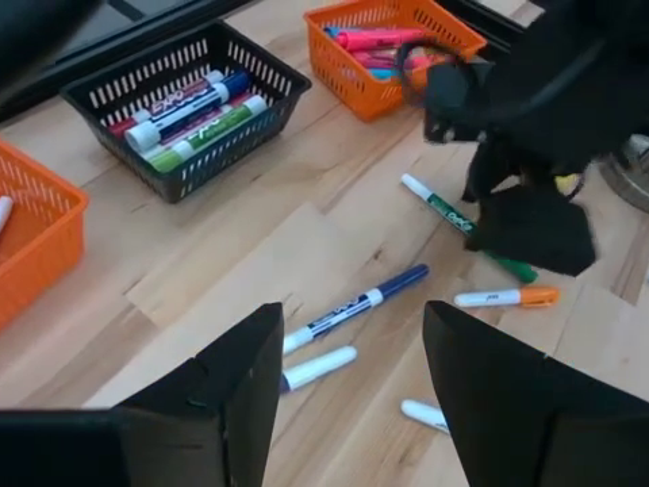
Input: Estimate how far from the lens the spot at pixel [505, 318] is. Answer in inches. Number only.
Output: 13.0
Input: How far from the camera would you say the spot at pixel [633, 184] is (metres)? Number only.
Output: 0.422
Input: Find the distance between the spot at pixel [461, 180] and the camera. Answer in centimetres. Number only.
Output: 40.3
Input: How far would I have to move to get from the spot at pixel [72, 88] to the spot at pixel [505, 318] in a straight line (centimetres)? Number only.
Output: 35.8
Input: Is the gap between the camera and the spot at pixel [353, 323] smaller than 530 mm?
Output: Yes
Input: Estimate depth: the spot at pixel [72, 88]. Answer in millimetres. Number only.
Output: 309
